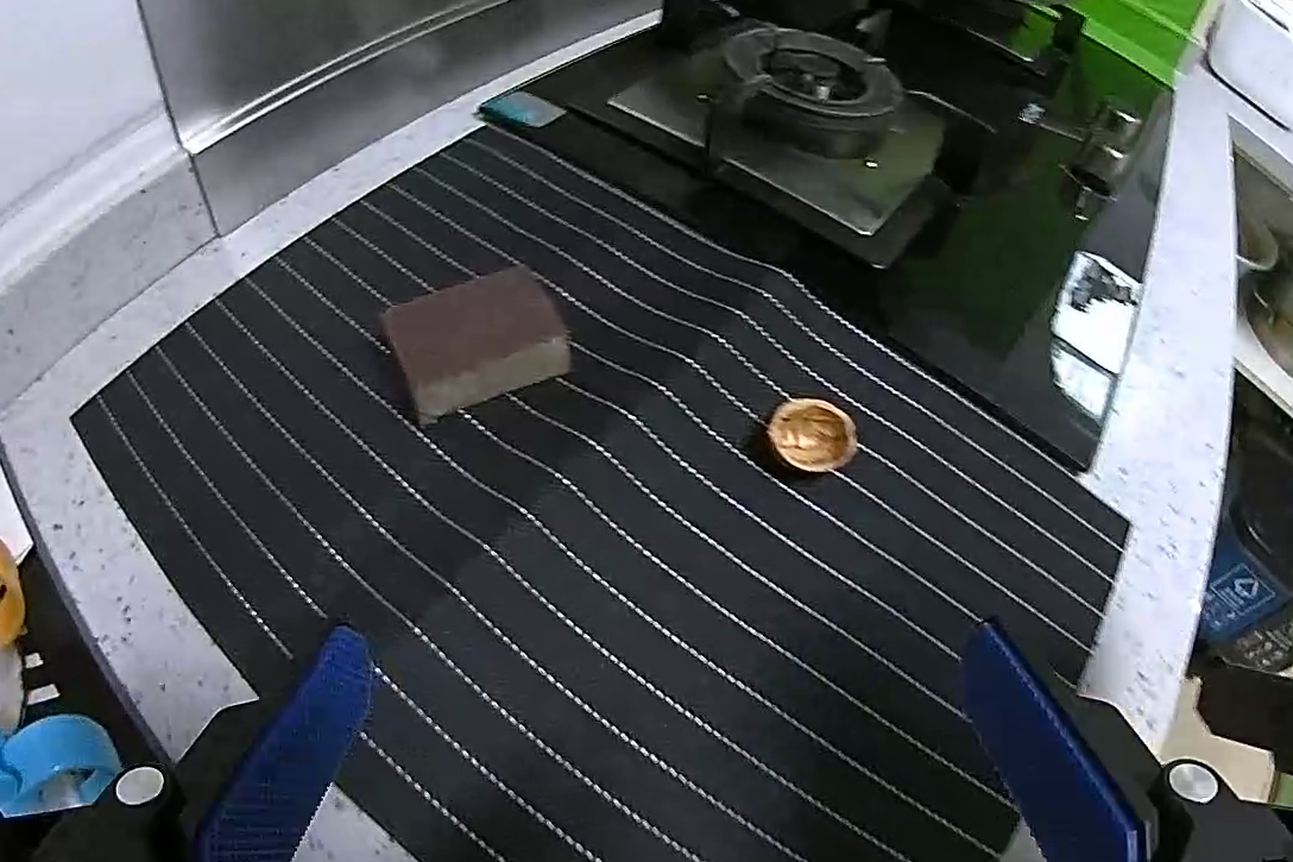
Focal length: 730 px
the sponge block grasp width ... 71 mm
